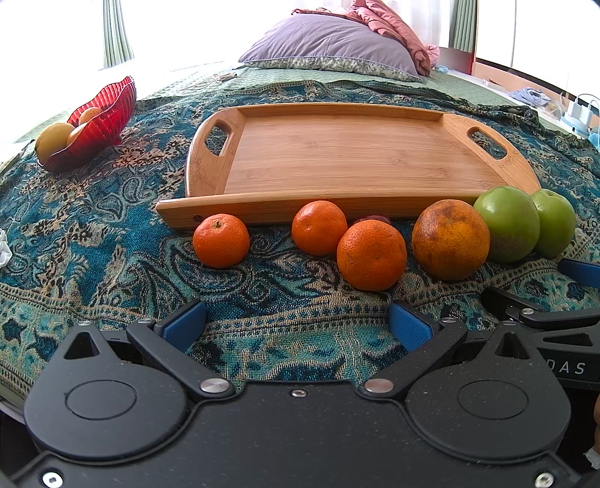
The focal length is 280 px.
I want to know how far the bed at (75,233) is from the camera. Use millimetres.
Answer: 188
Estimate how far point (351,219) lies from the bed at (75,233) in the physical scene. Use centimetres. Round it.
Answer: 23
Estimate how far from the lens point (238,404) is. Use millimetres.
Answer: 53
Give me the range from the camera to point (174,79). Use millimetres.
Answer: 963
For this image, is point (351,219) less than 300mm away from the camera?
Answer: yes
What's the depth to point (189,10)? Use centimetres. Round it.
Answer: 115
